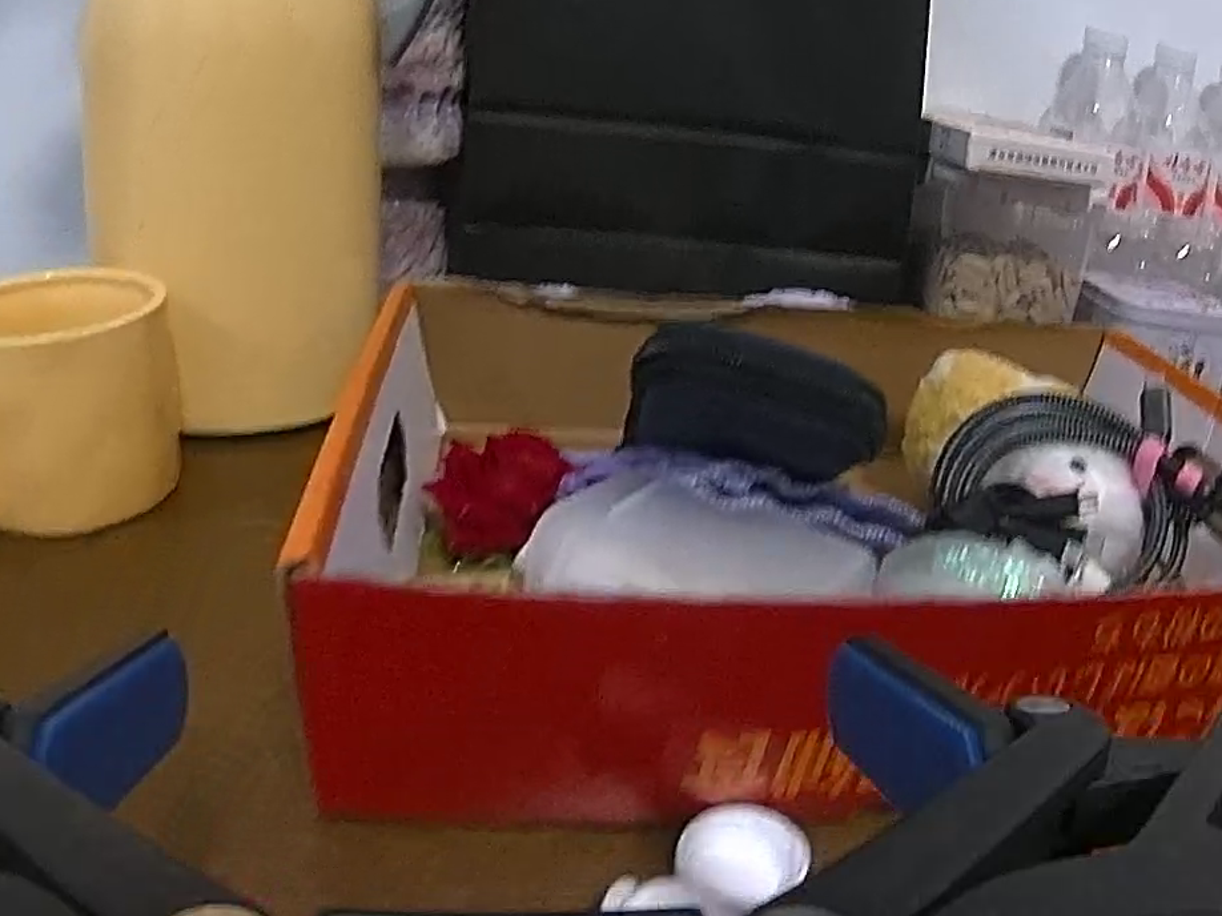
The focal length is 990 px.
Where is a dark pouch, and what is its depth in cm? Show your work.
Position in the image: (719, 393)
Edges: (631, 377), (886, 427)
Span in pixels = sqrt((886 - 631)^2 + (427 - 377)^2) = 260 px
Physical span: about 7.0 cm
Distance = focal length * physical span / span in pixels = 990 * 7.0 / 260 = 26.7 cm
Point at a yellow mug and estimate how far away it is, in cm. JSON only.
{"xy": [53, 388], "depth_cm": 31.1}
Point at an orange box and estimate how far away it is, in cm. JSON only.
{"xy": [467, 706], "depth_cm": 20.0}
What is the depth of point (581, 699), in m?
0.20
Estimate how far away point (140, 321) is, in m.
0.33
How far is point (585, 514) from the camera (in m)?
0.28
